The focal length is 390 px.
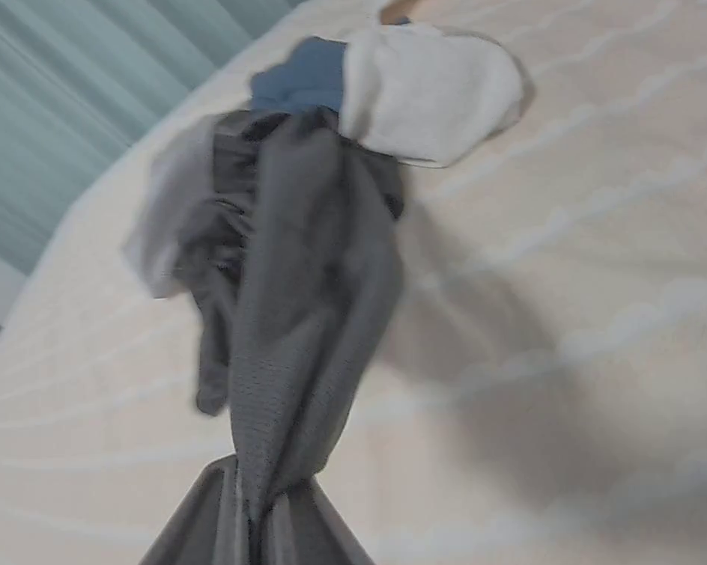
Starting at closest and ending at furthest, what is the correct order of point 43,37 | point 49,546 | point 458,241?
point 458,241, point 49,546, point 43,37

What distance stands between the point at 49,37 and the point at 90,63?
0.223 meters

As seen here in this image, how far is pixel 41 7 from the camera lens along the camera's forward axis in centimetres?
98.3

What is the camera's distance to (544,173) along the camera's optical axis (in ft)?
0.850

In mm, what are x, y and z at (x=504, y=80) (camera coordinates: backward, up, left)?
(-286, 154, -126)

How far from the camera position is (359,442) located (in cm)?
22.9

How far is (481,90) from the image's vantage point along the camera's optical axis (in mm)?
287

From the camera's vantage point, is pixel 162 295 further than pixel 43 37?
No

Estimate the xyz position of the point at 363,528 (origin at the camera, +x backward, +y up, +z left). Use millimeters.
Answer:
(-198, -134, -12)

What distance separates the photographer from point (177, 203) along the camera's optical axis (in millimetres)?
391

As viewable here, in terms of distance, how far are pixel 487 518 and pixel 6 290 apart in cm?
314.6

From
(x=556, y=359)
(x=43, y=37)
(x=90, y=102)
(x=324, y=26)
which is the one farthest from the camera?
(x=90, y=102)

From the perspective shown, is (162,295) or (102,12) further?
(102,12)

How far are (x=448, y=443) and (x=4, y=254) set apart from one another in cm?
313.8

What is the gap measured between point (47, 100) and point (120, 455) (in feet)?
5.954

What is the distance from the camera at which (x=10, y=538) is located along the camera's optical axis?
1.125 feet

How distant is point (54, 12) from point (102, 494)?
1.738 metres

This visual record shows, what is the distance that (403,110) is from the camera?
0.291 m

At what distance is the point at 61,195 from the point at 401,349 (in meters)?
2.277

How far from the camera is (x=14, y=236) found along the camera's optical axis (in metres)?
1.925

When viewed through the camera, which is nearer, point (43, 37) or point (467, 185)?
point (467, 185)

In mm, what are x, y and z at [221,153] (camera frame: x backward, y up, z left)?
(-392, 141, 140)

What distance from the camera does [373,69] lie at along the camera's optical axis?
0.908ft
